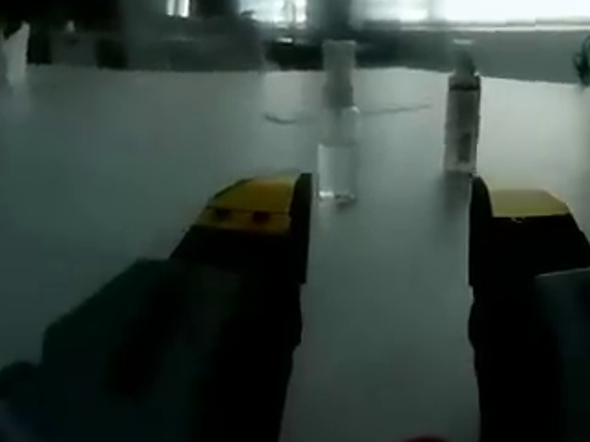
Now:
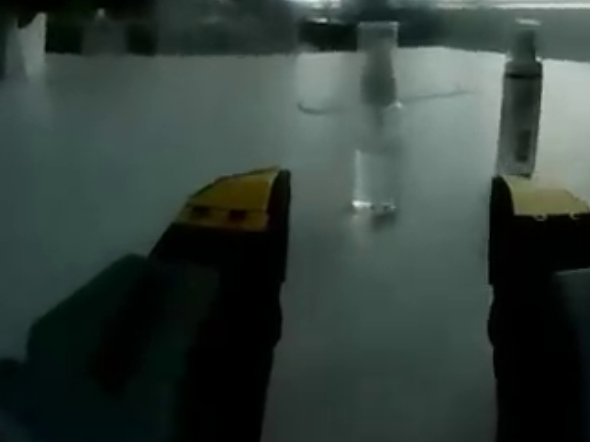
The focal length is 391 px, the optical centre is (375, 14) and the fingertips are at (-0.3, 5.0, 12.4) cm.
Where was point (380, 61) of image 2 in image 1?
[340, 72]
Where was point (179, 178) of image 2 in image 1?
[163, 186]
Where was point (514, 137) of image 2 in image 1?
[456, 141]
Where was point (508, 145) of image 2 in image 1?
[452, 147]
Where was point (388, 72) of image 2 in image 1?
[346, 81]
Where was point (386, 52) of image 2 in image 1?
[346, 64]
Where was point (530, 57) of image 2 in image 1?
[469, 72]
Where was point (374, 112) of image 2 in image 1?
[334, 118]
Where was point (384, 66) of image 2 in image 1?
[343, 76]
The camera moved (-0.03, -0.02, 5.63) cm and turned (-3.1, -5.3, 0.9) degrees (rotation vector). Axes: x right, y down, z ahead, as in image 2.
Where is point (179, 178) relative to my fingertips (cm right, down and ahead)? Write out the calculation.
In image 1: (163, 186)
Lens distortion: too large to triangulate
Estimated depth ≈ 25.4 cm
Right of the camera ≈ -15.0 cm
Down from the camera ≈ 12.6 cm
Offset = (right, down, depth) - fingertips = (-15.0, 12.6, 25.4) - (-0.3, 5.0, 12.4) = (-14.7, 7.6, 13.0) cm
Between the fingers? no
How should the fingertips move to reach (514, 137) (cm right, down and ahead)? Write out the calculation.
In image 1: (456, 141)
Lens distortion: too large to triangulate
Estimated depth ≈ 27.4 cm
Right of the camera ≈ 10.6 cm
Down from the camera ≈ 9.4 cm
Offset = (right, down, depth) - fingertips = (10.6, 9.4, 27.4) - (-0.3, 5.0, 12.4) = (10.9, 4.4, 15.0) cm
Between the fingers? no
